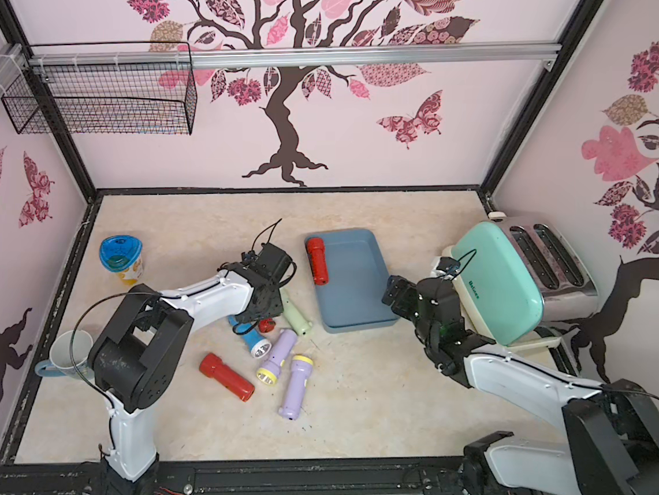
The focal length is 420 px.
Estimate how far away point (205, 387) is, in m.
0.871
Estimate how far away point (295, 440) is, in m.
0.812
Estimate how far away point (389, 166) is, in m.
1.235
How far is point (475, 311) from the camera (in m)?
0.936
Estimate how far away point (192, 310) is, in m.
0.545
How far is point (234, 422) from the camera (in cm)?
83.3
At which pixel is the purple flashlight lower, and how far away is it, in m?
(303, 365), 0.864 m
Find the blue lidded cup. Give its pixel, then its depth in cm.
(122, 255), 95.7 cm
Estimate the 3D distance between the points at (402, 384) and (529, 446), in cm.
29.7
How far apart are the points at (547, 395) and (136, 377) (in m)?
0.489
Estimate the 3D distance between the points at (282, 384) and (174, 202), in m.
0.610
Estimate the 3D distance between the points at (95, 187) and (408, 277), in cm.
92.7
